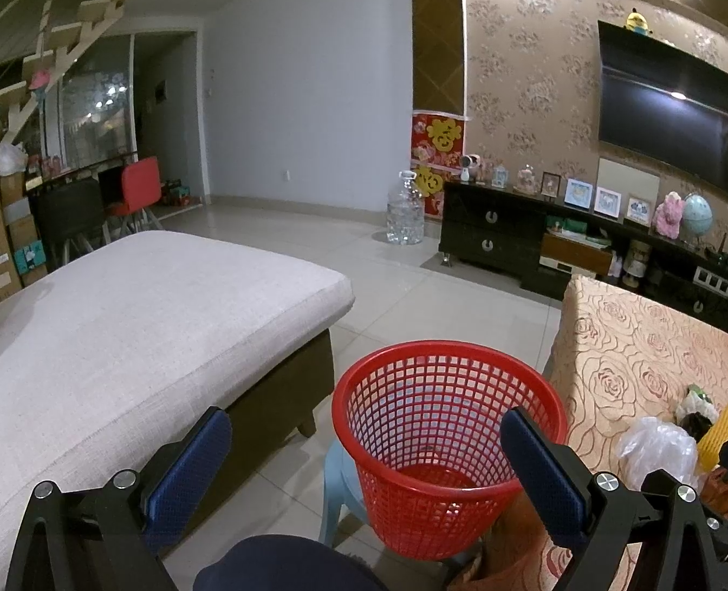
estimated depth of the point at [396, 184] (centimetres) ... 196
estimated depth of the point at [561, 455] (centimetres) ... 7
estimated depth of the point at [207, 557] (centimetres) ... 47
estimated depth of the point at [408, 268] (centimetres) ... 170
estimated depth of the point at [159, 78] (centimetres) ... 302
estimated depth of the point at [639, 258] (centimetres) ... 123
